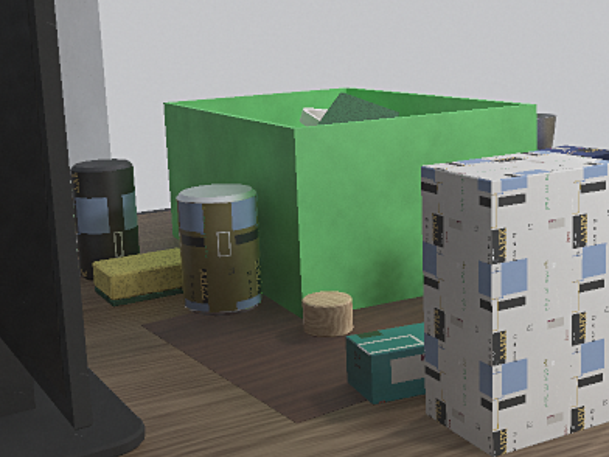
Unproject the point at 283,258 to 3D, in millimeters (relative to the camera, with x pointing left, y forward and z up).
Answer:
(19, 811, -27)

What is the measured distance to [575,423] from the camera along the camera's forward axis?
0.560 m

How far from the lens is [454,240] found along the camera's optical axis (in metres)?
0.536

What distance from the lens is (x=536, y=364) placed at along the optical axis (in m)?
0.536

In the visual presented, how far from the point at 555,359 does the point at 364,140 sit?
0.304 meters

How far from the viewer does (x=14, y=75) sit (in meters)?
0.378

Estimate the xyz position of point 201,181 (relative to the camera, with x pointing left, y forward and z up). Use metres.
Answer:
(0.116, 0.994, 0.054)

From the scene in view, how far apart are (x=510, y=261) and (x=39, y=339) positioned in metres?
0.264

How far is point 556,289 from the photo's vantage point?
1.748 feet

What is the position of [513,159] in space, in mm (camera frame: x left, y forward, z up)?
(-133, 565, 44)

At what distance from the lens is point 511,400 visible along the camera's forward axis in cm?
53.2

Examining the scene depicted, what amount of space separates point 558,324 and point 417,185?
29.9 cm

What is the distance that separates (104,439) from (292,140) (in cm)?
31.1

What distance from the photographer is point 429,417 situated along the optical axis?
0.590 metres

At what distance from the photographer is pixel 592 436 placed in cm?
55.7

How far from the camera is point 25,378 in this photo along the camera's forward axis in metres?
0.596
